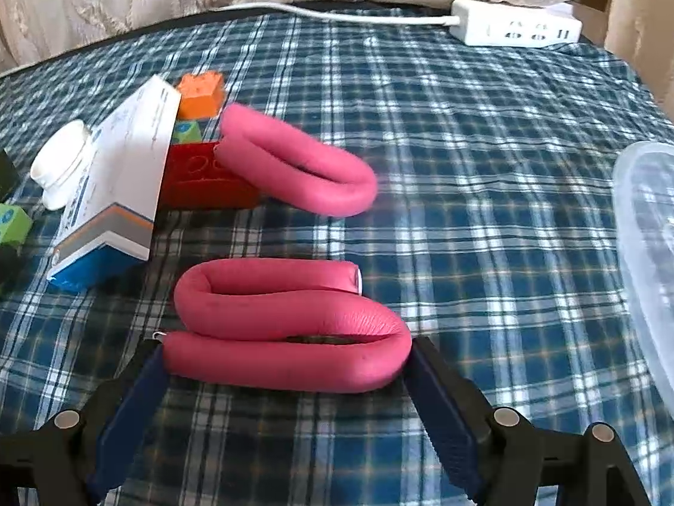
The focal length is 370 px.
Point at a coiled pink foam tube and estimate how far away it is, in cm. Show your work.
Position in the image: (238, 308)
Edges: (181, 319), (409, 330)
Apparent span = √((409 - 181)² + (330 - 319)²) = 228 px
Physical span ≈ 7.2 cm
Depth = focal length × physical span / apparent span = 370 × 7.2 / 228 = 11.7 cm
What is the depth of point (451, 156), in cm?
19.6
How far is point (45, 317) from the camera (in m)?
0.154
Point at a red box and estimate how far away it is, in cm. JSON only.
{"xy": [195, 181], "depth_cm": 17.0}
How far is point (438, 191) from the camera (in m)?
0.179
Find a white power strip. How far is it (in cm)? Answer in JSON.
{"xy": [484, 22], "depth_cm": 27.5}
